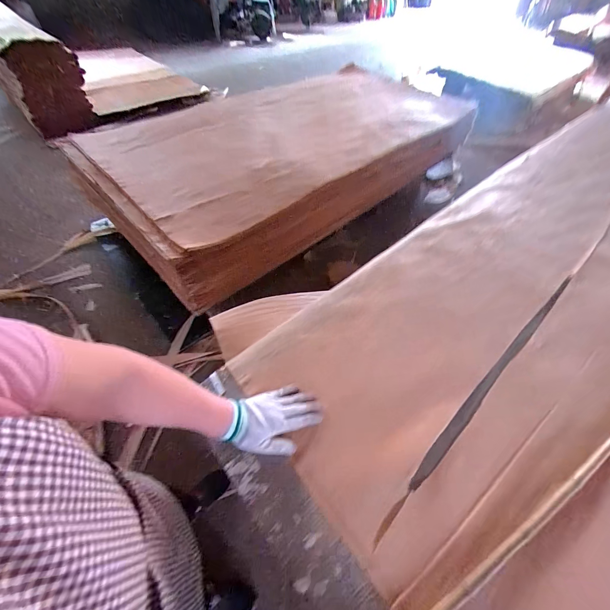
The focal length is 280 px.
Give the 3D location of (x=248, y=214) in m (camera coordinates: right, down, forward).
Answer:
(-0.232, -0.375, 1.162)

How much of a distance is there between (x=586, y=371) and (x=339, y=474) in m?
0.576

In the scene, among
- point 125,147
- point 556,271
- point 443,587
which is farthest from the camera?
point 125,147

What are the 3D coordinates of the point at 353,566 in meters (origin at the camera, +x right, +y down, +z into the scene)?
(0.072, 0.386, 0.415)

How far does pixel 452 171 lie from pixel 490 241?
1877mm

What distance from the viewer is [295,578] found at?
41.4cm

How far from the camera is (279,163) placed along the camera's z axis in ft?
4.212

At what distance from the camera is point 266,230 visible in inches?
47.09

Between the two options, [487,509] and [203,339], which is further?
[203,339]

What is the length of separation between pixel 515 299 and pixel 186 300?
1137mm

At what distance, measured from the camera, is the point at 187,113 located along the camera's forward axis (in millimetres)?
1345

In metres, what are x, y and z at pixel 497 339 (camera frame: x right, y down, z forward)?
(0.443, 0.079, 0.648)

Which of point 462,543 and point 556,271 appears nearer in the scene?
point 462,543

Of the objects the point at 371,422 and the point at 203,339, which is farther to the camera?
the point at 203,339

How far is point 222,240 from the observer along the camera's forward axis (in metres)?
1.114

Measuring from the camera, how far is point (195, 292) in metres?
1.111

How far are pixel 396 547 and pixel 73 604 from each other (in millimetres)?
407

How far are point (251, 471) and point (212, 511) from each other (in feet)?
2.430

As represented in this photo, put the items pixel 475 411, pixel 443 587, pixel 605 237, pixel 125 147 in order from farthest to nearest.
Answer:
pixel 125 147 → pixel 605 237 → pixel 475 411 → pixel 443 587

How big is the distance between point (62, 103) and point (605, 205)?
308.5 centimetres

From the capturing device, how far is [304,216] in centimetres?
129.2

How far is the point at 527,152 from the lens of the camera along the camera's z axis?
127.5cm

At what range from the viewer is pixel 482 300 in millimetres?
717
